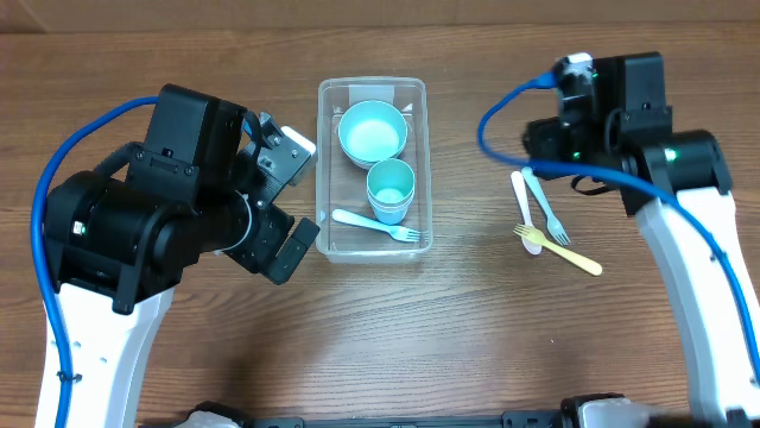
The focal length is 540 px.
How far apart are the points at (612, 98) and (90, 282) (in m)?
0.464
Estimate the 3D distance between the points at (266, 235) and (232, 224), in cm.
5.2
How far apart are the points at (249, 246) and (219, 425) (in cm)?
27.0
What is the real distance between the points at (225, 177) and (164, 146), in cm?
5.2
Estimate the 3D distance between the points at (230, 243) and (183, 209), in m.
0.114
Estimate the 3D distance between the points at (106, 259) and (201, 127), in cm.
10.9
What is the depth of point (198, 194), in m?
0.412
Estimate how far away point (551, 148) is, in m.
0.624
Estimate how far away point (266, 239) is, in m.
0.493
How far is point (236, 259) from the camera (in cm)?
50.0
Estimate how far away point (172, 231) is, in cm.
33.2
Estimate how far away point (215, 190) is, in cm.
45.4
